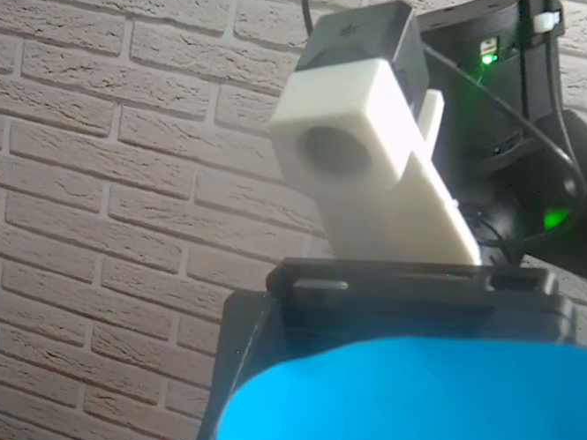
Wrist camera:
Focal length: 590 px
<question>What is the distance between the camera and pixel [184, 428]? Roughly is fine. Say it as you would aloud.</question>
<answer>Seventy-nine centimetres</answer>
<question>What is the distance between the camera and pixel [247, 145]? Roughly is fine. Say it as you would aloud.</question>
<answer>Seventy-four centimetres</answer>
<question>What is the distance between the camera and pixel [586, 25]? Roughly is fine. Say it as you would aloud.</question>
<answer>Sixty-seven centimetres</answer>
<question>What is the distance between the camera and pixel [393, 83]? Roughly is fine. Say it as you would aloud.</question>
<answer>Seventeen centimetres</answer>
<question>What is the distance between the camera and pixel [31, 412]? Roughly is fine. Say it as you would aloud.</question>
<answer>Eighty-two centimetres</answer>
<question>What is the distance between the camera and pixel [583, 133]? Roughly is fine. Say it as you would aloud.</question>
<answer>Thirty-one centimetres</answer>
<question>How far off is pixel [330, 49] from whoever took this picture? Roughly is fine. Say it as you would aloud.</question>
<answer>Eighteen centimetres</answer>
